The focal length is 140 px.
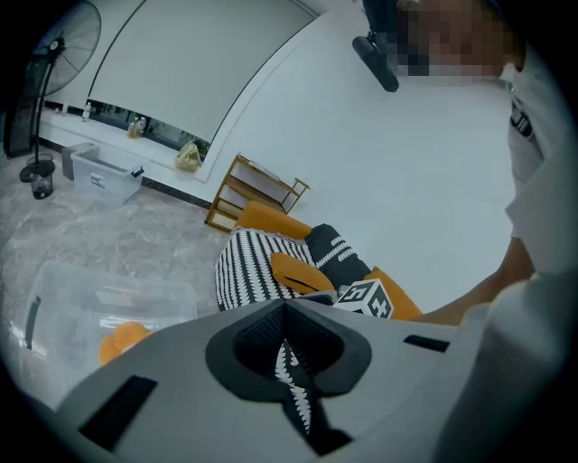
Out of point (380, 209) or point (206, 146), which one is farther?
point (206, 146)

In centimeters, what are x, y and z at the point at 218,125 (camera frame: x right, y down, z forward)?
(-67.7, -102.6, 103.2)

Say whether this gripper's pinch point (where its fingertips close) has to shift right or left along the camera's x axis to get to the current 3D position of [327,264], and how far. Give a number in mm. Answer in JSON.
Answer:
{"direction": "right", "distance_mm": 268}

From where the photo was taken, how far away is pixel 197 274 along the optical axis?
30.24 inches

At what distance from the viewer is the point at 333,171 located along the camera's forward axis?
4.188 ft

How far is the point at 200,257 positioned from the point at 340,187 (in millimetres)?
1293

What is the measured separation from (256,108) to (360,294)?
4.832 ft

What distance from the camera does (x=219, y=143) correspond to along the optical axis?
1035 mm

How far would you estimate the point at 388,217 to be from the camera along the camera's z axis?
78.6 centimetres

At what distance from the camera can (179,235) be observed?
0.884 m

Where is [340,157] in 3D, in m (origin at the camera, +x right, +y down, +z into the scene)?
(0.545, -0.758, 1.254)

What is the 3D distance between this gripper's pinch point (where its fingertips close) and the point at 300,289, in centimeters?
54.5

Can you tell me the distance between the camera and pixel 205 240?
102.8cm

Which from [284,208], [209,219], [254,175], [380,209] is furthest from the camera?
[284,208]

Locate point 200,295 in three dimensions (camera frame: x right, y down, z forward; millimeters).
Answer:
(-521, 380, 678)

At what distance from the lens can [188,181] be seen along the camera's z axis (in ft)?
3.644

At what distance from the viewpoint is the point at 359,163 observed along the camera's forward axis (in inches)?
41.97

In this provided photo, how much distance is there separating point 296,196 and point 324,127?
2.708ft

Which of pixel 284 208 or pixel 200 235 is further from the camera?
pixel 284 208

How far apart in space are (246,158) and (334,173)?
0.883 metres

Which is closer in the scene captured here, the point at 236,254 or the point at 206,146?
the point at 236,254

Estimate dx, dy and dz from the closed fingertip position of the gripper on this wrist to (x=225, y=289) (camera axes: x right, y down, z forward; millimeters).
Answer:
(-339, 256, 536)

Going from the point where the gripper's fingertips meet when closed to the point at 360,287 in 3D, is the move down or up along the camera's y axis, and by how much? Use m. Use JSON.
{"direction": "down", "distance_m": 0.040}

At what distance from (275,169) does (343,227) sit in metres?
0.914

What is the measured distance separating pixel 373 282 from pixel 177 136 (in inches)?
74.99

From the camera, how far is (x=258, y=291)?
0.531 m

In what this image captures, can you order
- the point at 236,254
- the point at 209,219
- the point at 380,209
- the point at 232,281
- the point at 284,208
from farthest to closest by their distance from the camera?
the point at 284,208
the point at 209,219
the point at 380,209
the point at 236,254
the point at 232,281
